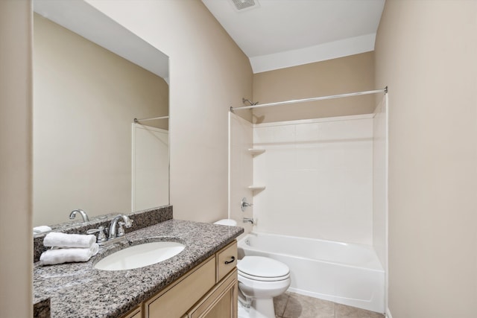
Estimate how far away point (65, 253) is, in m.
0.84
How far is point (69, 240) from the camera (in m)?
0.87
